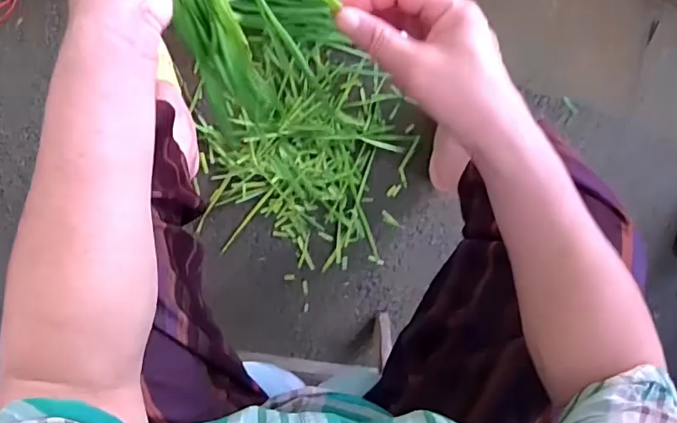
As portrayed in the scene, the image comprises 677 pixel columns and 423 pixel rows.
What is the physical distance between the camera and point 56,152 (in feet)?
0.76

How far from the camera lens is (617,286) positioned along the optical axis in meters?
0.30

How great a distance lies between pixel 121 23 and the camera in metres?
0.22

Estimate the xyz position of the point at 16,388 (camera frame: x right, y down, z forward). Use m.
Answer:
(-0.173, 0.110, 0.242)

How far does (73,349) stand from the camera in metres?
0.25

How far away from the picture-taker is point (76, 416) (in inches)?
9.24

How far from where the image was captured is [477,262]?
1.577 feet

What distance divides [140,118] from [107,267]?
8.2 centimetres

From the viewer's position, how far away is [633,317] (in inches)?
11.72

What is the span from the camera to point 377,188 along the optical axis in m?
0.82

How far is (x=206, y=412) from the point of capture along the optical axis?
38.9 cm

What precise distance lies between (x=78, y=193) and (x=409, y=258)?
0.68m

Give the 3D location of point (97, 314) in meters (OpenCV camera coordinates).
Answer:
(-0.127, 0.060, 0.257)

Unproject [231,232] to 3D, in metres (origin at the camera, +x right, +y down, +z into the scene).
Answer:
(-0.167, 0.034, 0.805)
